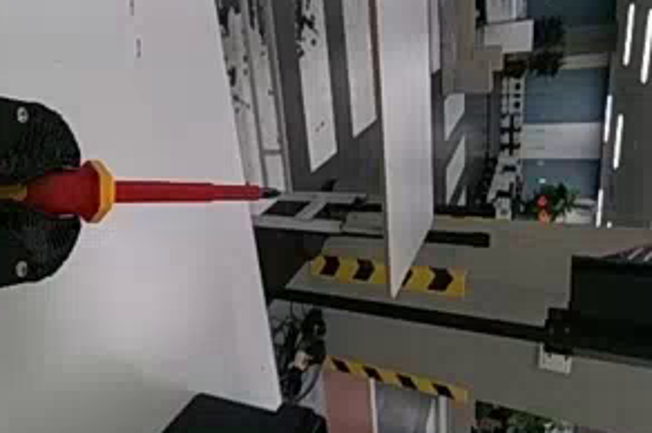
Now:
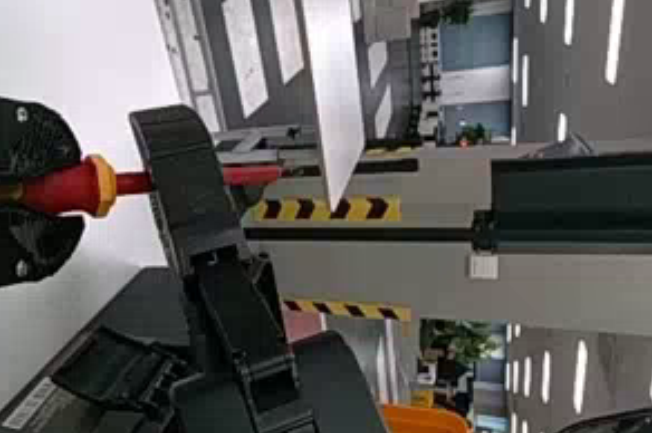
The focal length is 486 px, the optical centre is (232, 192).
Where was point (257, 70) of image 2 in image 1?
[328, 123]
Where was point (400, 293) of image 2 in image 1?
[458, 371]
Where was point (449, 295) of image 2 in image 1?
[513, 382]
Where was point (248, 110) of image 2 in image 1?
[316, 164]
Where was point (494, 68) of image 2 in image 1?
[583, 124]
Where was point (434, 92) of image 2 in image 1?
[513, 145]
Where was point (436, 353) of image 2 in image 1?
[493, 424]
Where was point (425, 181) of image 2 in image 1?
[496, 258]
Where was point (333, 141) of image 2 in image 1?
[400, 224]
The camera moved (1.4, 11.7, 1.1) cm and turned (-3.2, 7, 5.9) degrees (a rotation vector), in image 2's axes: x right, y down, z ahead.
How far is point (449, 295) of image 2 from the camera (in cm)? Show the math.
In image 1: (513, 382)
Lens distortion: small
With the camera's turn undone = (513, 382) rotated by (3.2, -7, -5.9) degrees = (450, 317)
Disparity in y = 317 - 295 = 22 px
Pixels from centre = 317 - 192 = 125 px
Depth = (focal length * move down - pixels from centre * move ahead) / disparity = (486 * 11.7 - 125 * 1.1) / 22 = (5686.2 - 137.5) / 22 = 5548.7 / 22 = 252.2 cm
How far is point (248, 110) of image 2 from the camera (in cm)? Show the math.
In image 1: (316, 164)
Lens distortion: small
With the camera's turn undone = (316, 164) rotated by (3.2, -7, -5.9) degrees = (252, 132)
Disparity in y = 132 - 110 = 22 px
Pixels from centre = 132 - 192 = -60 px
Depth = (focal length * move down - pixels from centre * move ahead) / disparity = (486 * 11.7 - (-60) * 1.1) / 22 = (5686.2 - (-66)) / 22 = 5752.2 / 22 = 261.5 cm
